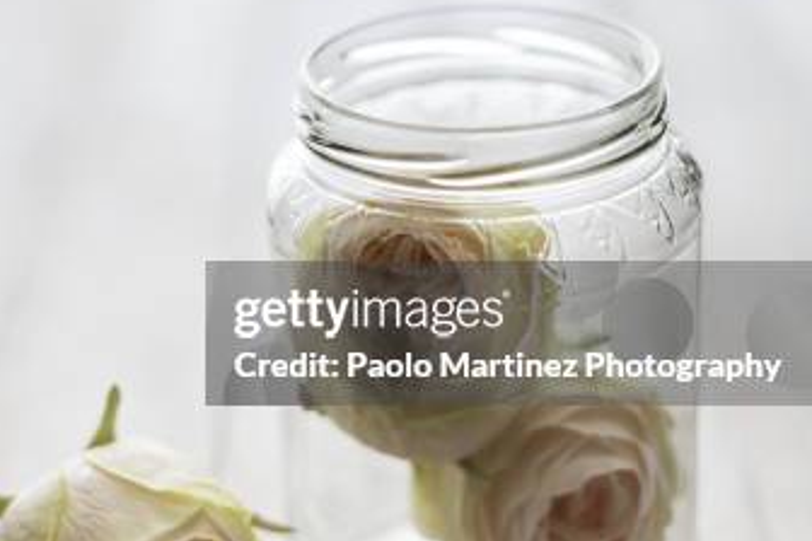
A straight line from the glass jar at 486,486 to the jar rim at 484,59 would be 0.101 m long.
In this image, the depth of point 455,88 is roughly 0.624 m.
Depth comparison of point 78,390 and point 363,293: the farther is point 78,390.
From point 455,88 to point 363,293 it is 0.078 m.
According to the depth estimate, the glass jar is 0.557 m from the camera.
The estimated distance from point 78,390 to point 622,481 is 0.161 m.
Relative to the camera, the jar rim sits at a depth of 0.626 m.
